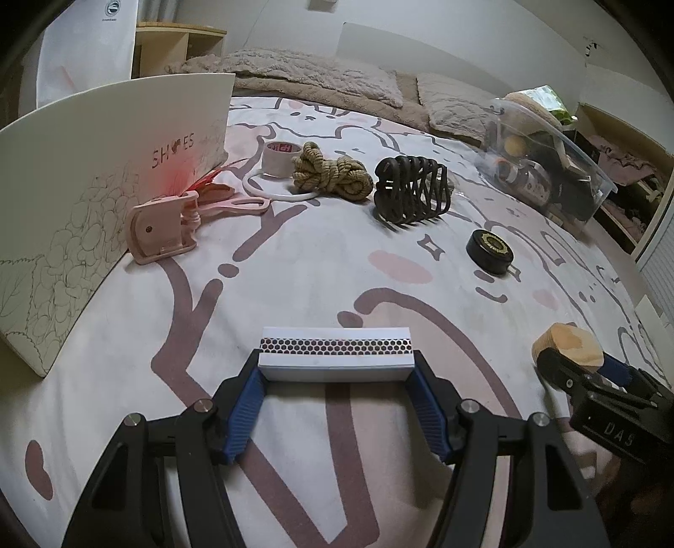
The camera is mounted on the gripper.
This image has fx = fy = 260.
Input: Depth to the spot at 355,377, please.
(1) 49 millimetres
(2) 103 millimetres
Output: (2) 103 millimetres
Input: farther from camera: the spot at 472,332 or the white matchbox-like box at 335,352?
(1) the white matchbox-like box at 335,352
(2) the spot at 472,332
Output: (2) the spot at 472,332
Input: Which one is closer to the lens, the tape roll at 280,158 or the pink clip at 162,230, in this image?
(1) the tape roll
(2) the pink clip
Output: (2) the pink clip
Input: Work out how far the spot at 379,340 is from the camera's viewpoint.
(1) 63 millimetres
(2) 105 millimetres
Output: (2) 105 millimetres
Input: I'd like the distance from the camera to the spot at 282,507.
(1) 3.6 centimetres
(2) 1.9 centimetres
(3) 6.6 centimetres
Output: (3) 6.6 centimetres
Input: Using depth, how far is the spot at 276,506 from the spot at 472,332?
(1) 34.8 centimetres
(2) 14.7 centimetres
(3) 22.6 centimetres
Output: (2) 14.7 centimetres
